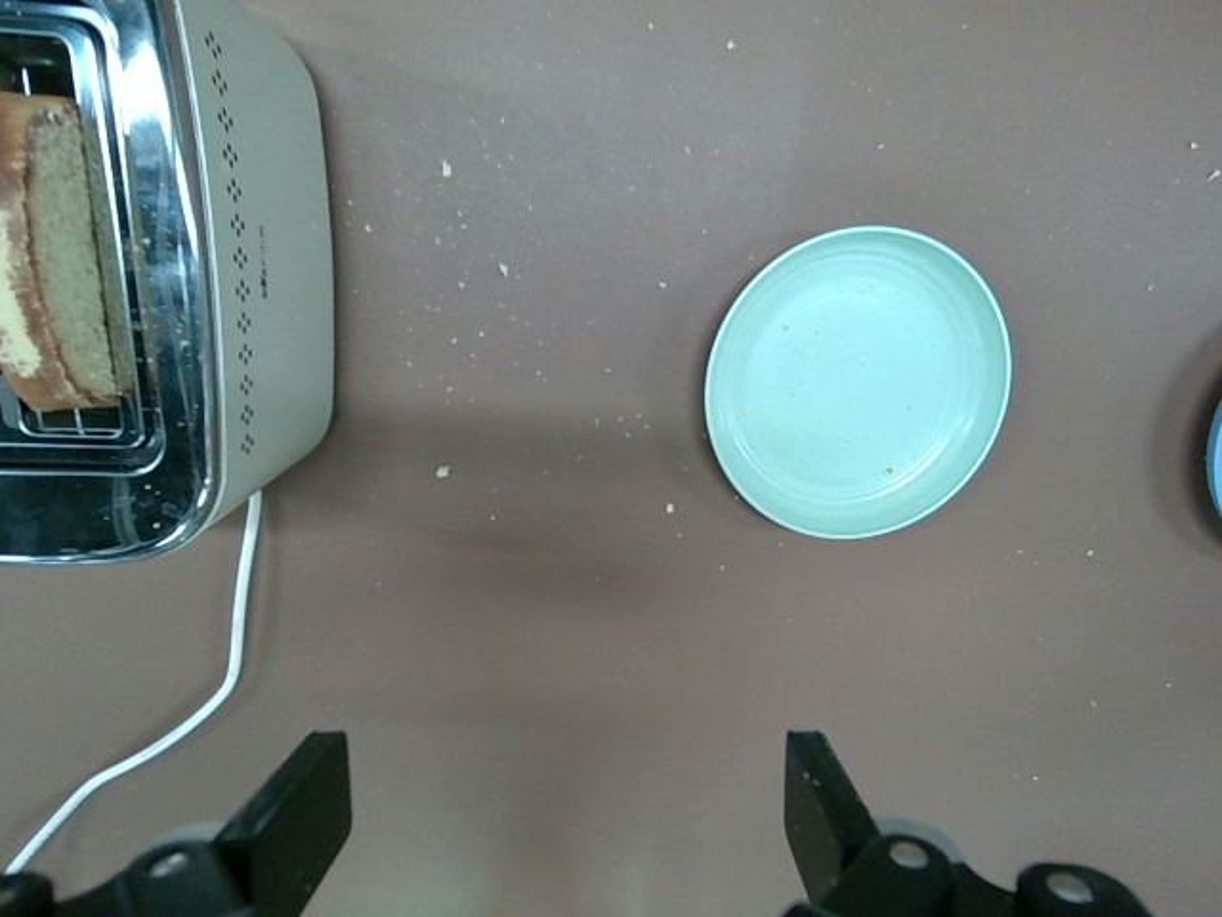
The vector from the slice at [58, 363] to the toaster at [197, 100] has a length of 10.7cm.
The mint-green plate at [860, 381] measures 19.9cm across.
